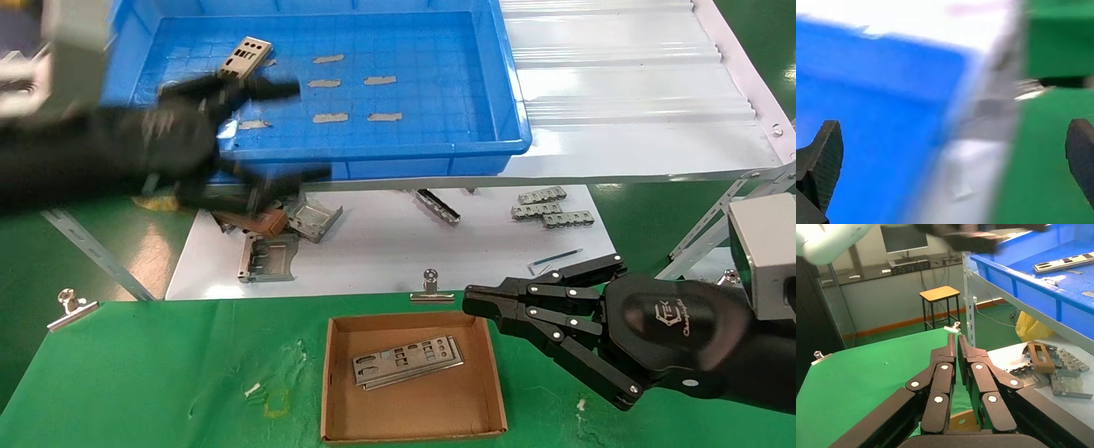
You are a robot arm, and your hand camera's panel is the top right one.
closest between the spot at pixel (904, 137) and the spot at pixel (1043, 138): the spot at pixel (904, 137)
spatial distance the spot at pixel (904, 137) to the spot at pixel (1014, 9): 15 inches
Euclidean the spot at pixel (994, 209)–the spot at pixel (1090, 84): 37 inches
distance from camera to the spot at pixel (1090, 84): 55 inches
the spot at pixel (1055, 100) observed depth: 33 inches
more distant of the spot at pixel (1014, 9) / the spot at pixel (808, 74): the spot at pixel (1014, 9)
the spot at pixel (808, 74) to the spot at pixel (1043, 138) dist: 19 inches
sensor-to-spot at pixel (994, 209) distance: 24 inches
